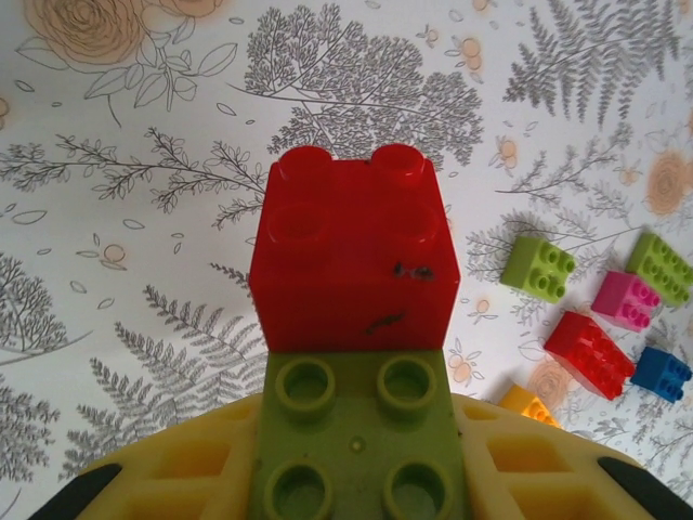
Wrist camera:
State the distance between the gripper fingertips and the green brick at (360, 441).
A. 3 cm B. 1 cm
A.
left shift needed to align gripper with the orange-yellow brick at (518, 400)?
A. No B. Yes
A.
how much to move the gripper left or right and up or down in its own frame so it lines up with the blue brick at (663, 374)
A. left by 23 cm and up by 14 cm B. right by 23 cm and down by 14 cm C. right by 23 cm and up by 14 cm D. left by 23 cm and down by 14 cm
B.
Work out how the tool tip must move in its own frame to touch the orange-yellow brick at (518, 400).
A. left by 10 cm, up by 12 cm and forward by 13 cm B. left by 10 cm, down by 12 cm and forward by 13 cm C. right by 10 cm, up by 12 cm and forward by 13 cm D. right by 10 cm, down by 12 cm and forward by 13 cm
D.
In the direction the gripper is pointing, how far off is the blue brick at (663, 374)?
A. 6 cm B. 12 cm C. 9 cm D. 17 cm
D.
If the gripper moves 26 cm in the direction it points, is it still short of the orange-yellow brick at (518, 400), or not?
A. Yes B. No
B.
